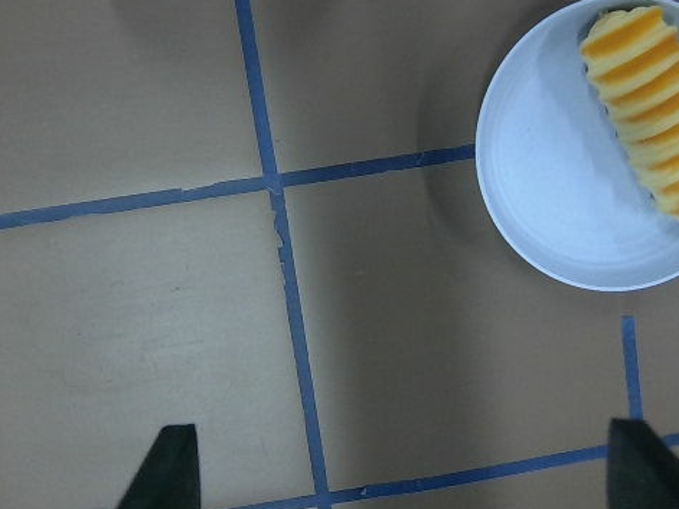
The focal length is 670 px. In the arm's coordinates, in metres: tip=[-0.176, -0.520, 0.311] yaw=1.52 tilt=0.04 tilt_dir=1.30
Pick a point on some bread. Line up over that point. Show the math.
Bread: pixel (678, 142)
Going straight down, the gripper lands at: (348, 226)
Error right in the picture ≈ 0.213 m
Error up in the picture ≈ 0.060 m
Picture right, in the arm's axes = (cos(yaw), sin(yaw)) = (cos(1.52), sin(1.52)) = (0.051, 0.999)
Picture up, in the arm's axes = (-sin(yaw), cos(yaw)) = (-0.999, 0.051)
Move = error right * picture right + error up * picture up = 0.213 * (0.051, 0.999) + 0.060 * (-0.999, 0.051) = (-0.049, 0.216) m
New position = tip + move = (-0.176, -0.520) + (-0.049, 0.216) = (-0.225, -0.304) m
Distance to move = sqrt((-0.049)^2 + 0.216^2) = 0.221 m
Already lined up (within 0.02 m)? 0.221 >= 0.02, so no
